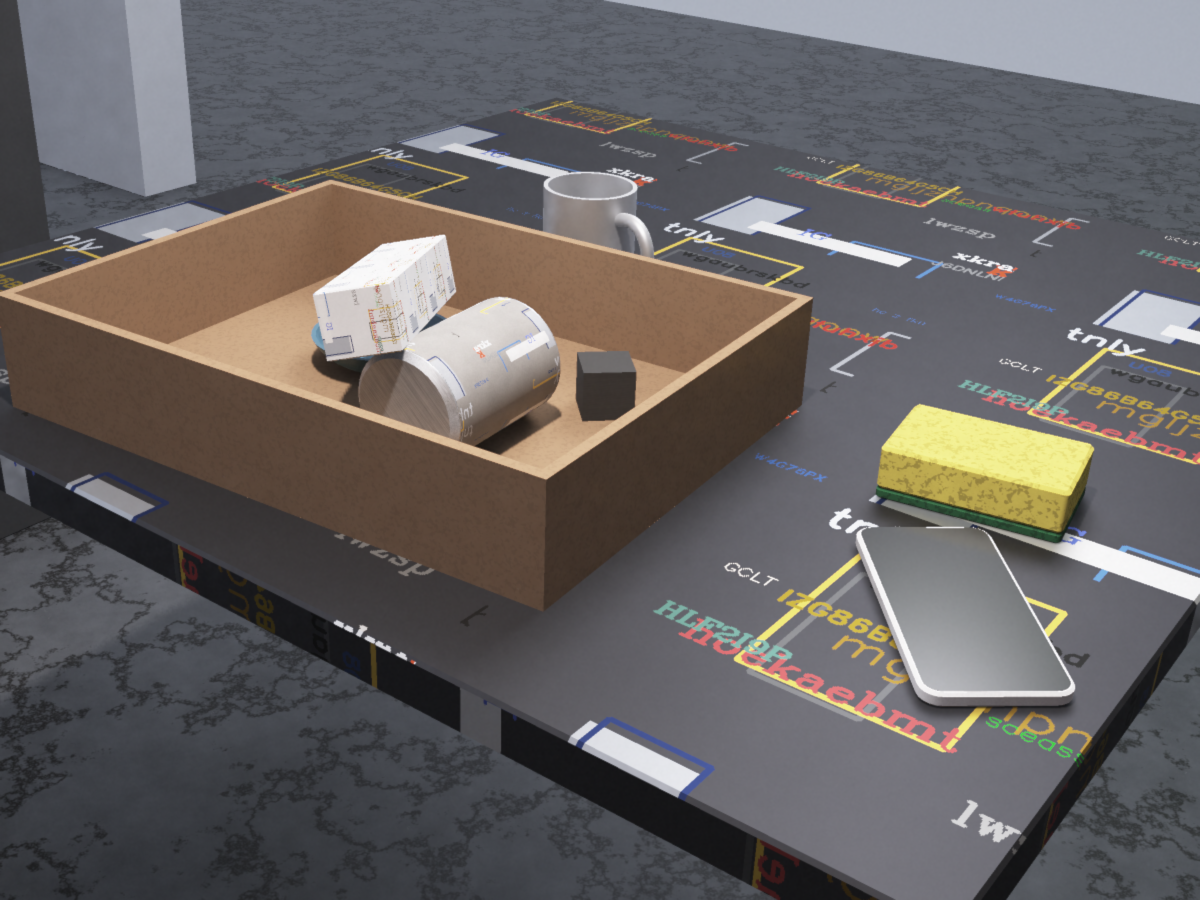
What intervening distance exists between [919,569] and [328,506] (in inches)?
12.43

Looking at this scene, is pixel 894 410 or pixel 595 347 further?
pixel 595 347

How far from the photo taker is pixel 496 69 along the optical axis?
4950 millimetres

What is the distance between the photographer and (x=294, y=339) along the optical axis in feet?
3.381

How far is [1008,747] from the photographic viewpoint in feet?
2.164

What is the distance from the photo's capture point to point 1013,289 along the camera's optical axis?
1179mm

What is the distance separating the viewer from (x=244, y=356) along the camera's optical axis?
100.2 cm

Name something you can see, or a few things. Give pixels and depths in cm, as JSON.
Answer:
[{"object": "can", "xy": [467, 373], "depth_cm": 84.2}, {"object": "box", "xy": [384, 298], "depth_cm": 82.0}]

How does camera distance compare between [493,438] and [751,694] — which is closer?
[751,694]

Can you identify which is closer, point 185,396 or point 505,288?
point 185,396

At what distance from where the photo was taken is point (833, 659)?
715 mm

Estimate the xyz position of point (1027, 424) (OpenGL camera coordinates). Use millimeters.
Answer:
(275, 16, -958)

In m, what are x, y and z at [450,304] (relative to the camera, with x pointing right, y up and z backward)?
(-0.110, 0.107, -1.094)

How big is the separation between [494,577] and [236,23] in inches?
202.39

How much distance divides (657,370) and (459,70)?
412.3 centimetres

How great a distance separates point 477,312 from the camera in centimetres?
89.0

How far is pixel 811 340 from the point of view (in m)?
1.070

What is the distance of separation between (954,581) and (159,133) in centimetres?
318.3
